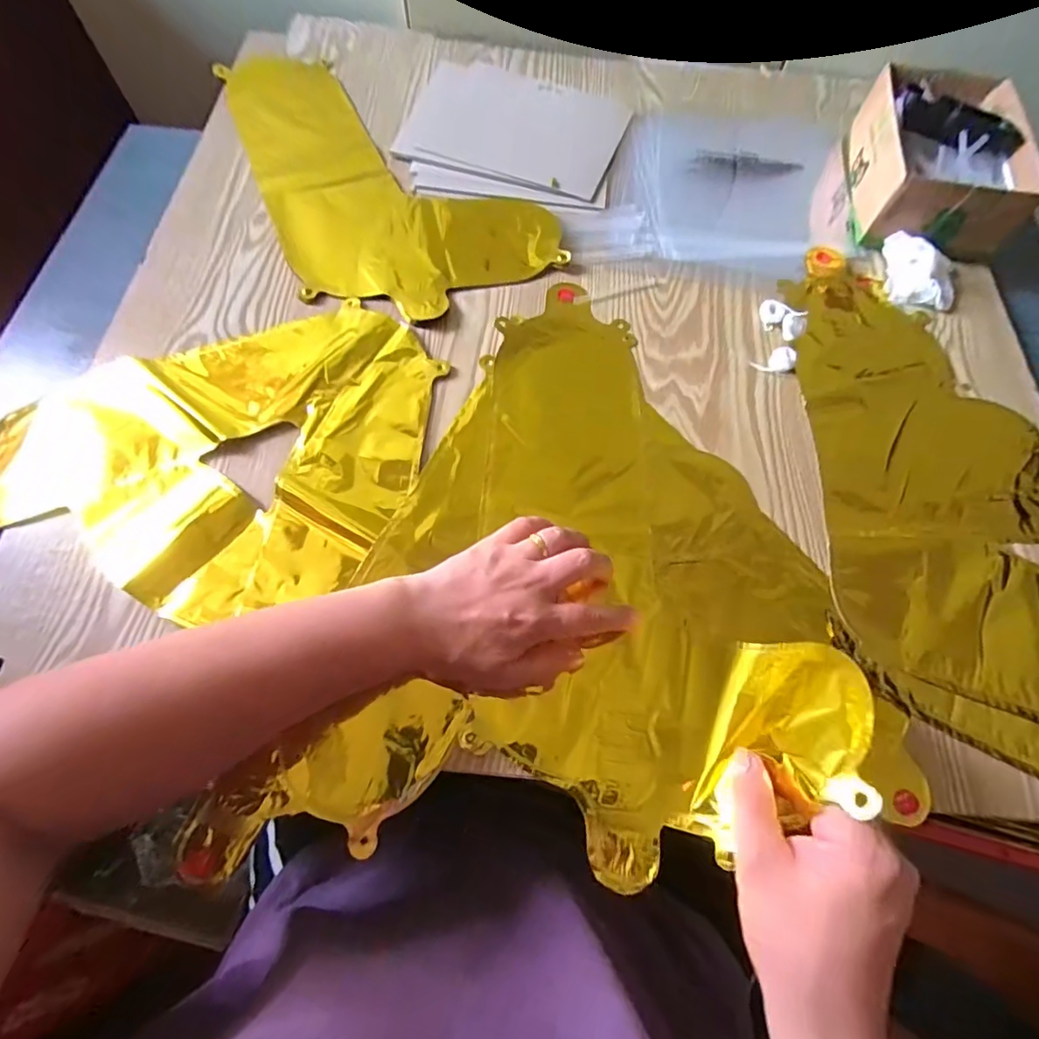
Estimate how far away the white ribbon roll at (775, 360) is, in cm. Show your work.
Edges: (756, 370), (794, 349)
Physical size: about 3.8 cm
Size in the image = sqrt((794 - 756)^2 + (370 - 349)^2) = 43 px
Focal length: about 530 px
Distance from the camera = focal length * physical size / size in the image = 530 * 3.8 / 43 = 46.8 cm
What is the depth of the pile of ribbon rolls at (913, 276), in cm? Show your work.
Edges: (906, 232), (906, 311)
Physical size: about 7.3 cm
Size in the image = 311 - 232 = 79 px
Distance from the camera = focal length * physical size / size in the image = 530 * 7.3 / 79 = 49.0 cm
